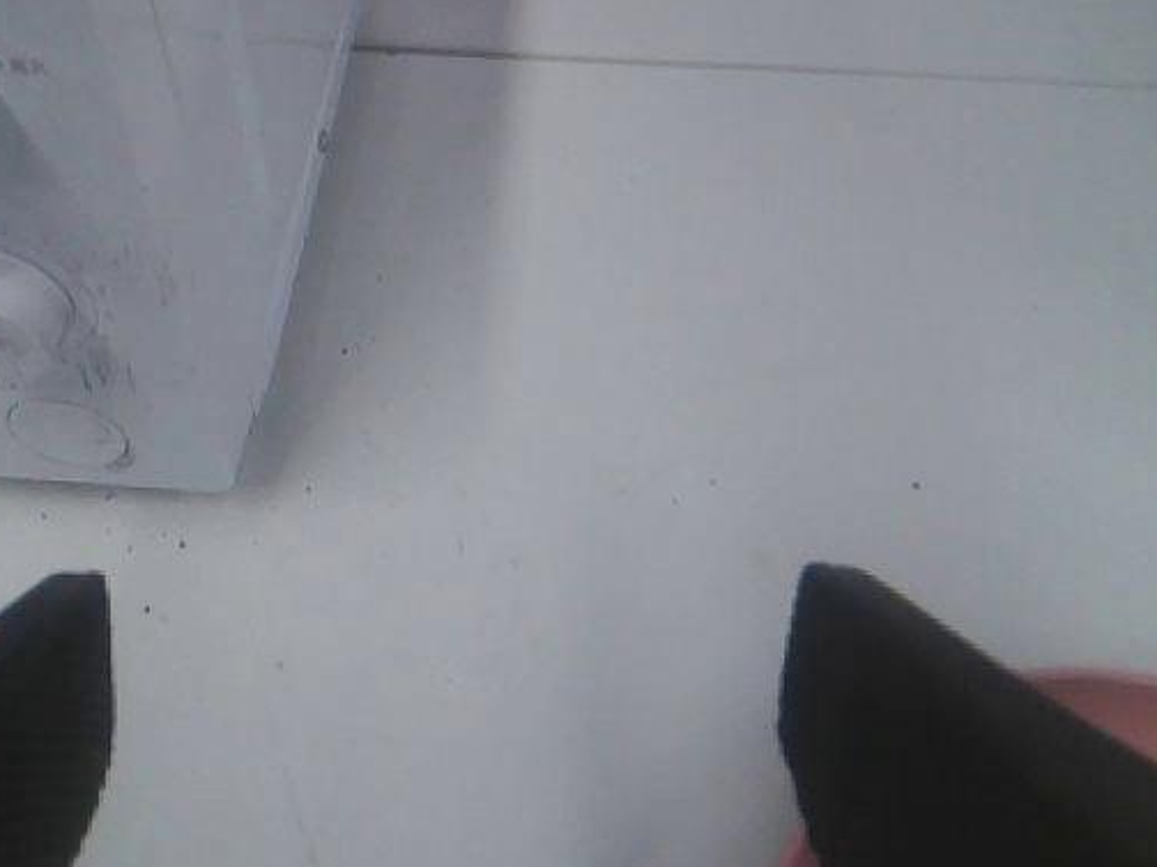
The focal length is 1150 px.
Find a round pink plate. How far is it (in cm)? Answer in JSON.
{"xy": [1135, 707], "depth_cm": 31.3}
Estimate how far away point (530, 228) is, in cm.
46.5
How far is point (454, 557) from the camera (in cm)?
37.3
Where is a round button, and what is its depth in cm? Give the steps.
Pixel: (67, 433)
Edge pixels: (10, 424), (128, 444)
Apparent size = sqrt((128 - 10)^2 + (444 - 424)^2) = 120 px
Actual size: about 3.5 cm
Distance from the camera = focal length * actual size / apparent size = 1150 * 3.5 / 120 = 33.5 cm
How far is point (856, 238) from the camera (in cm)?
46.2
